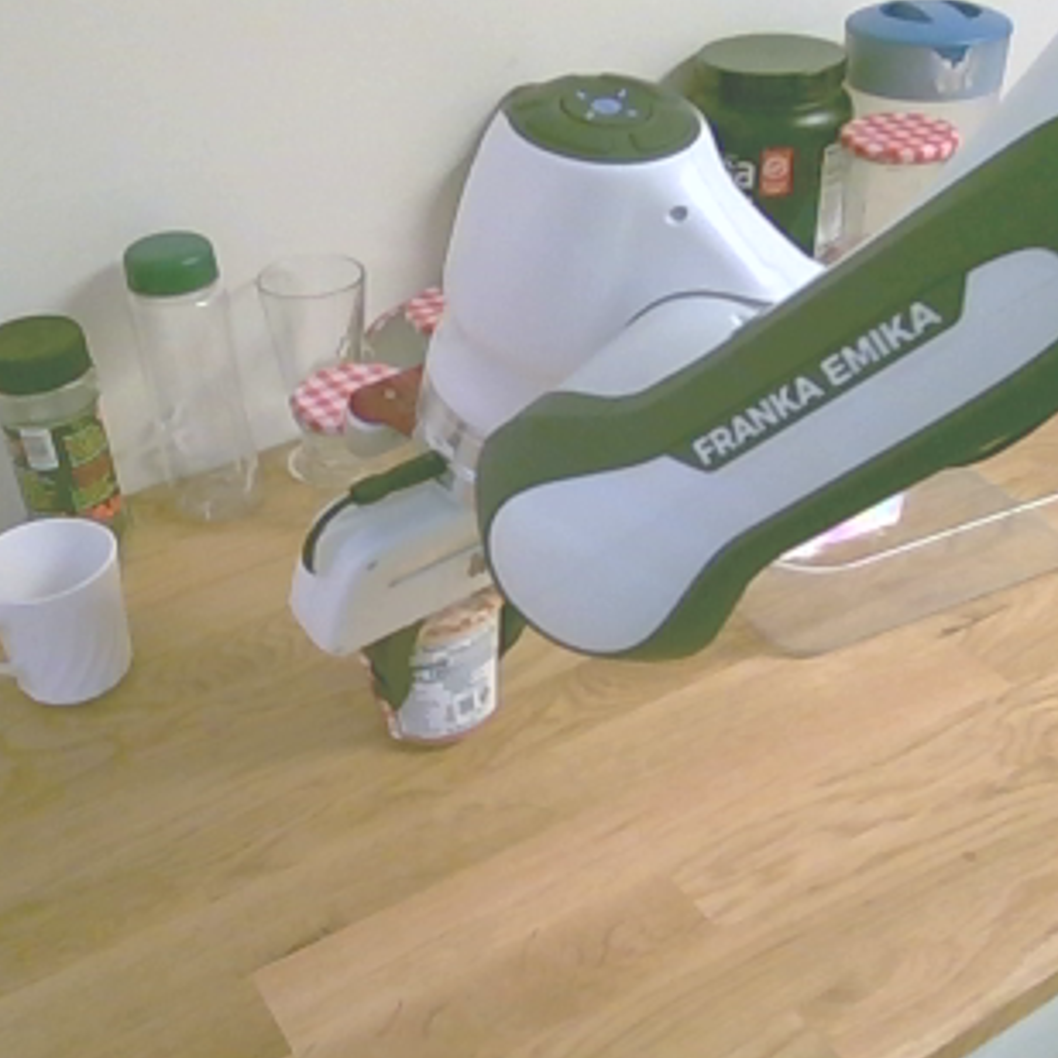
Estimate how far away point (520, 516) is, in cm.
44.0
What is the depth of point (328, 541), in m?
0.57
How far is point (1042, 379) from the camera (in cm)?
33.7
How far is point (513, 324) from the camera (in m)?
0.50
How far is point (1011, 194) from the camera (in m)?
0.32
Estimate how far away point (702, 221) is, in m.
0.47
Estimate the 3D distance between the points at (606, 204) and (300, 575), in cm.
22.5
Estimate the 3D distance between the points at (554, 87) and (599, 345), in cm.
9.3
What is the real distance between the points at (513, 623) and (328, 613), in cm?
16.6
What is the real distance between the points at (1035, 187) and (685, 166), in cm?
16.7
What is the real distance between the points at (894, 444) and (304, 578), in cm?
30.4
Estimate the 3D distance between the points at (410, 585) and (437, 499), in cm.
4.5
